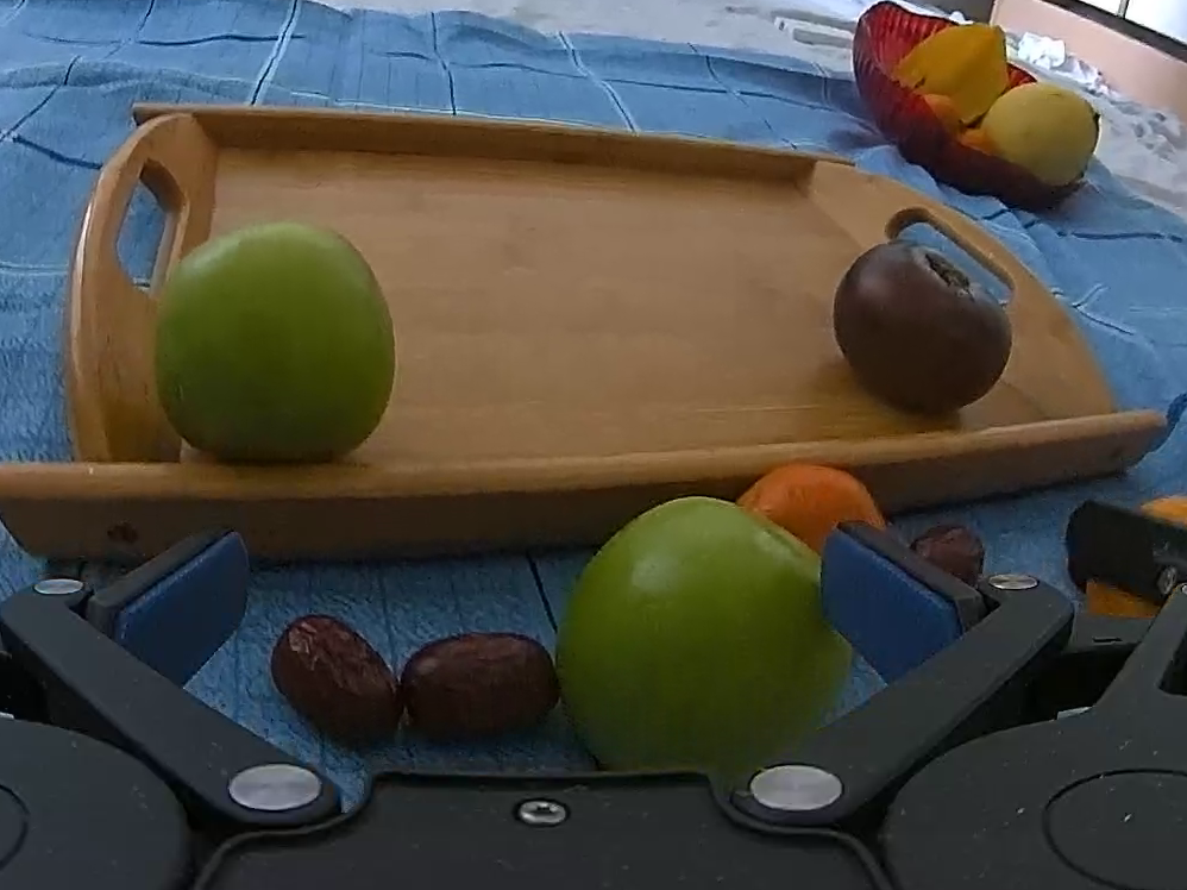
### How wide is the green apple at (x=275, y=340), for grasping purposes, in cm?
5.5 cm

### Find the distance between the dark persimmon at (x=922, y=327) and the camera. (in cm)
26.7 cm

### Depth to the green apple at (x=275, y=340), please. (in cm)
18.1 cm

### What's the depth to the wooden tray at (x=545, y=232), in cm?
36.0 cm

